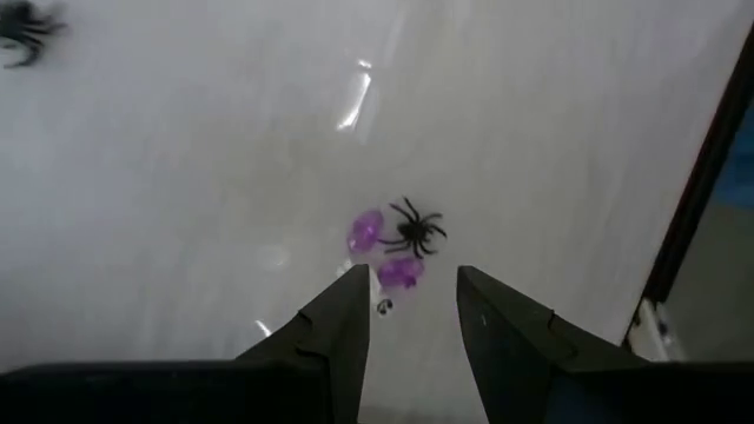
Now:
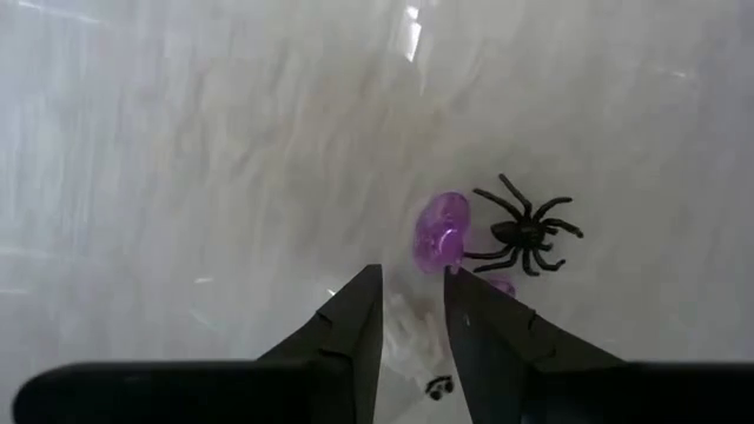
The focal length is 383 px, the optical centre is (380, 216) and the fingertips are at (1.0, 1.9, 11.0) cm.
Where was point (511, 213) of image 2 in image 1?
[409, 219]
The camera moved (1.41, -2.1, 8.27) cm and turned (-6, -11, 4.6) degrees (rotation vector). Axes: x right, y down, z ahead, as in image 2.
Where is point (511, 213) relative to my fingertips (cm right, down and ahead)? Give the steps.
Same point in image 1: (409, 219)
Lens distortion: small
Without the rotation = (409, 219) rotated by (6, 11, -4.6) degrees = (484, 173)
Shift in y = 173 − 213 = -40 px
Pixels from centre = 173 − 216 = -43 px
Depth = (focal length × move down − pixels from centre × move ahead) ÷ shift = (383 × (-2.1) − (-43) × 8.27) ÷ (-40) = (-804.3 − (-355.61)) ÷ (-40) = -448.69 ÷ (-40) = 11.2 cm
Right of the camera = (x − centre x) × depth ÷ focal length = (511 − 380) × 11.2 ÷ 383 = 3.8 cm
Down from the camera = (y − centre y) × depth ÷ focal length = (213 − 216) × 11.2 ÷ 383 = -0.1 cm
Offset = (right, down, depth) − fingertips = (3.8, -0.1, 11.2) − (1.0, 1.9, 11.0) = (2.8, -2.0, 0.2) cm
Between the fingers? maybe
